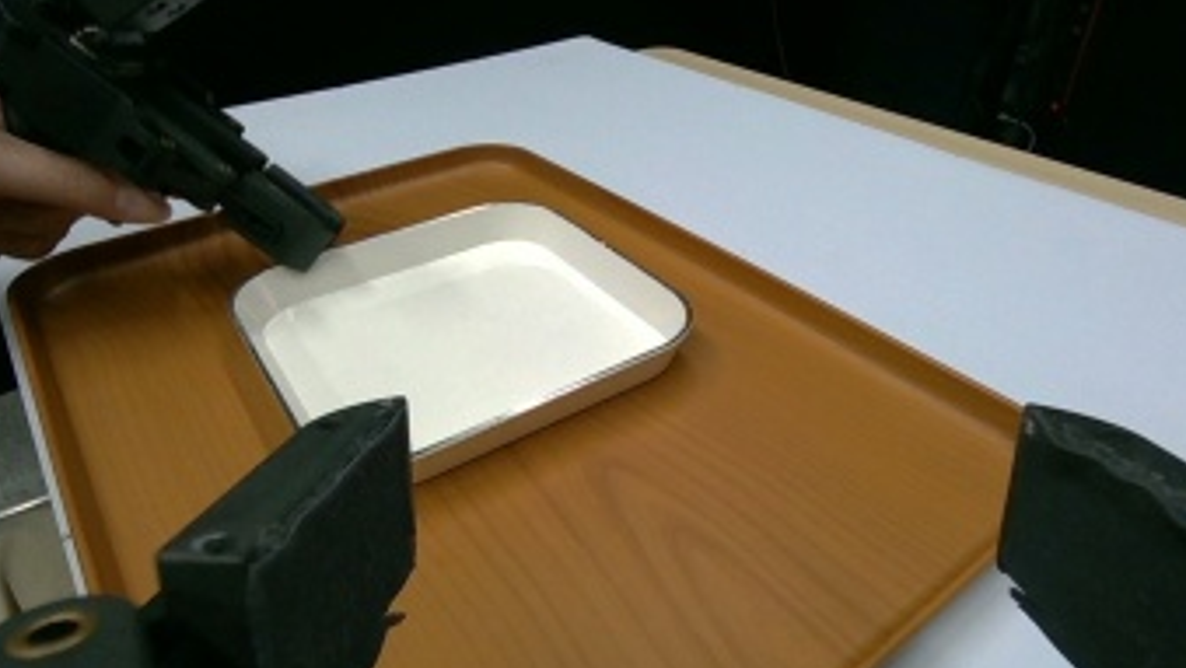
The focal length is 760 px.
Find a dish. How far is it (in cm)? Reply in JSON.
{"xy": [470, 313], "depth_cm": 33.3}
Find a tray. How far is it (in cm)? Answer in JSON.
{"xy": [837, 435], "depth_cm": 26.9}
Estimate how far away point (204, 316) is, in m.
0.34
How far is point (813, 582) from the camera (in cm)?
21.9
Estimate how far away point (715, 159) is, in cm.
48.3
